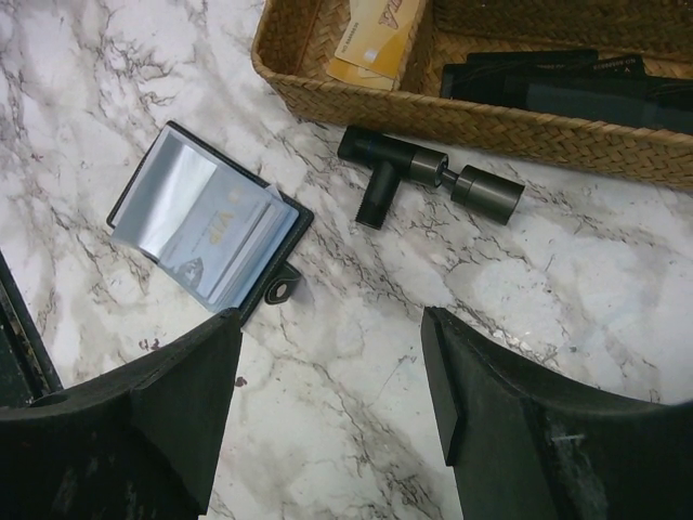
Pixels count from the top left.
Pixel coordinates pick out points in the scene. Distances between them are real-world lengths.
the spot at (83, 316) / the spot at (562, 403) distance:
38.9cm
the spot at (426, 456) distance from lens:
27.8cm
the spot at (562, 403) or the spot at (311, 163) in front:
the spot at (562, 403)
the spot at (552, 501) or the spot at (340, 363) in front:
the spot at (552, 501)
